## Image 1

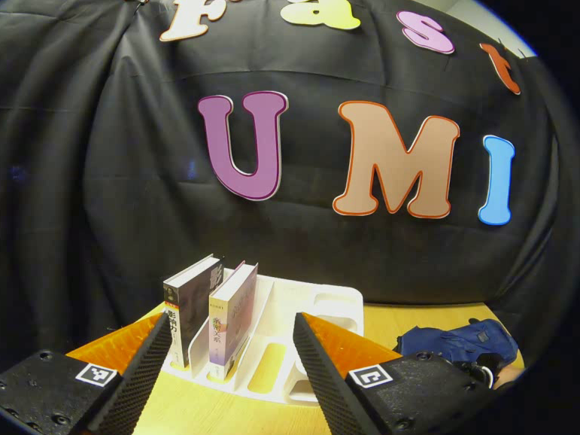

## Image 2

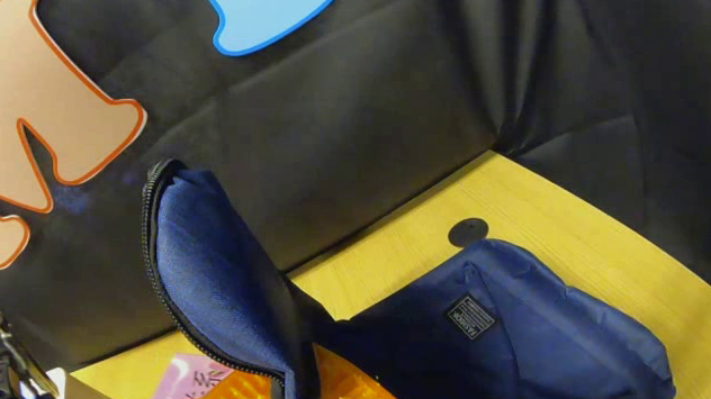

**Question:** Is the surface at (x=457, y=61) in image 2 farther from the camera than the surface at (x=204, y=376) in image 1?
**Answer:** Yep

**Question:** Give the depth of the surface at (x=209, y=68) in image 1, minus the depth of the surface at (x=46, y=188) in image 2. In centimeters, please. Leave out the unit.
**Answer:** 24.1

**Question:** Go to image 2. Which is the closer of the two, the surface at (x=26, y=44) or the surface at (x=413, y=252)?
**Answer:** surface at (x=26, y=44)

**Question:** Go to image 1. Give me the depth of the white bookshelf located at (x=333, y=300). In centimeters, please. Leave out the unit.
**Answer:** 45.9

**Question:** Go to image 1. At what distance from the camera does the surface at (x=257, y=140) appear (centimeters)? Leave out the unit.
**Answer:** 58.8

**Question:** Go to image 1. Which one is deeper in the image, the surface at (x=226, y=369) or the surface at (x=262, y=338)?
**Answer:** surface at (x=262, y=338)

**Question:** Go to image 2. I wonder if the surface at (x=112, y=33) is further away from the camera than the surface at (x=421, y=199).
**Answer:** Nope

